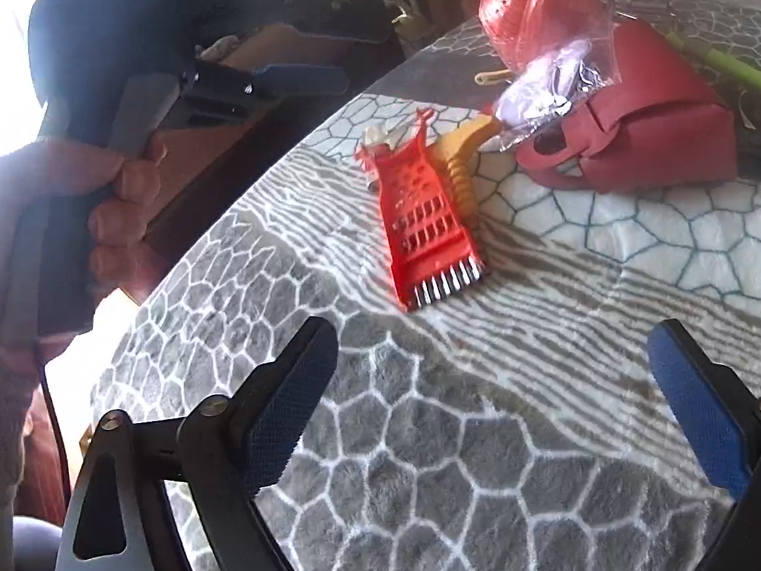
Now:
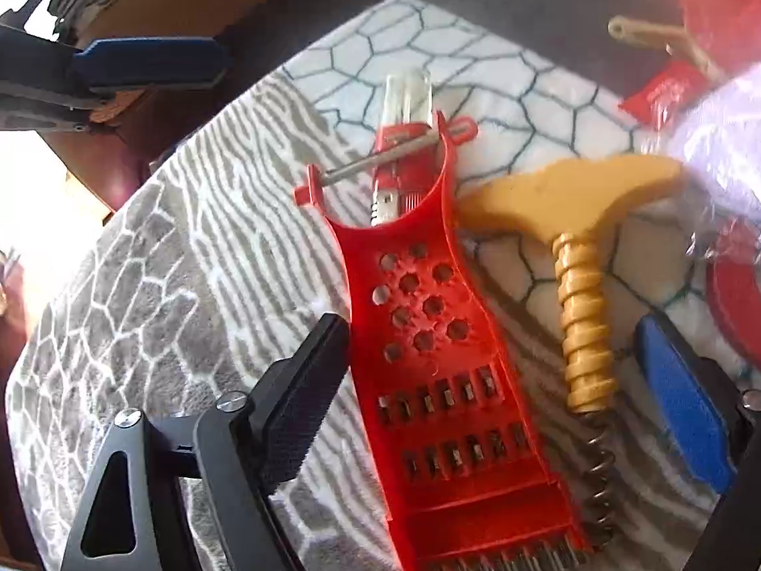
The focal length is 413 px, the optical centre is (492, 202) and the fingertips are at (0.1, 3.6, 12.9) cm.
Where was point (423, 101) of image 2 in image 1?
[384, 137]
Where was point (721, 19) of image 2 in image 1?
[510, 53]
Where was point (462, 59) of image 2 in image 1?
[401, 116]
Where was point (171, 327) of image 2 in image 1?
[258, 265]
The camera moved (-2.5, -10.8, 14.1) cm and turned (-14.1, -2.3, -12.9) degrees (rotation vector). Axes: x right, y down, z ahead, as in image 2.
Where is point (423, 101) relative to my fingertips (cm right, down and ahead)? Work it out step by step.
Same point in image 1: (384, 137)
Lens distortion: small
Corrected for the turn = (384, 137) rotated by (14.1, 2.3, 12.9) degrees = (424, 5)
Shift in y = 5 - 101 = -96 px
Pixels from centre = 5 - 202 = -197 px
Depth = (focal length · move down - pixels from centre · move ahead) / shift = (413 · (-10.8) - (-197) · 14.1) / (-96) = (-4460.4 - (-2777.7)) / (-96) = -1682.7 / (-96) = 17.5 cm
Right of the camera = (x - centre x) · depth / focal length = (423 - 492) · 17.5 / 413 = -2.9 cm
Down from the camera = (y - centre y) · depth / focal length = (101 - 202) · 17.5 / 413 = -4.3 cm
Offset = (right, down, depth) - fingertips = (-2.9, -4.3, 17.5) - (0.1, 3.6, 12.9) = (-3.0, -7.9, 4.6) cm
Would the fingertips close on that exact spot? no
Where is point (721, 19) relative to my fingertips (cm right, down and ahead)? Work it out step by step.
Same point in image 1: (510, 53)
Lens distortion: too large to triangulate
Depth by eye ≈ 12.2 cm
Right of the camera ≈ 8.3 cm
Down from the camera ≈ -6.6 cm
Offset = (right, down, depth) - fingertips = (8.3, -6.6, 12.2) - (0.1, 3.6, 12.9) = (8.2, -10.2, -0.7) cm
Would the fingertips close on that exact spot? no
